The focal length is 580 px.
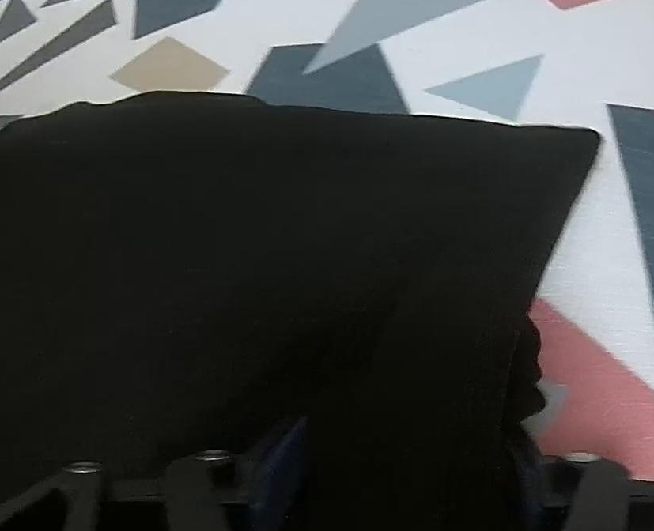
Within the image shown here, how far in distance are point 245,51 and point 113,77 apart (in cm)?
8.8

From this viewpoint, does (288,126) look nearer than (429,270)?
No

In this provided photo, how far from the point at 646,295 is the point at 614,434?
0.185 ft

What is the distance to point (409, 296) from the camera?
158mm

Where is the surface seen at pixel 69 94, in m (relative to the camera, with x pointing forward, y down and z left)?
(0.341, -0.109, 0.166)

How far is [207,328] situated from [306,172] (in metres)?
0.064

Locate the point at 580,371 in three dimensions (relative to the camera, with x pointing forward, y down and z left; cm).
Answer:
(17.4, 3.4, -8.0)

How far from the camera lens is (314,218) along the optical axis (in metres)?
0.181

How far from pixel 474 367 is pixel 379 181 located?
0.243 ft

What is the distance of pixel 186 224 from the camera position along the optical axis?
0.188 meters

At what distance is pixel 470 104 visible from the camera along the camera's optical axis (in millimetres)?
267

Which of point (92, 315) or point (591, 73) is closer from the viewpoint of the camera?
point (92, 315)

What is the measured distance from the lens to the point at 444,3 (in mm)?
337

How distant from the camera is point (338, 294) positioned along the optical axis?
0.531 feet

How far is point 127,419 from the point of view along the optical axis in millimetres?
148

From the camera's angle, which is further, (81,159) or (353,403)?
(81,159)

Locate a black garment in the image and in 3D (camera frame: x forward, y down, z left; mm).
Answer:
(148, 280), at (178, 4, 56)

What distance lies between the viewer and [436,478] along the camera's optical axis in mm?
124
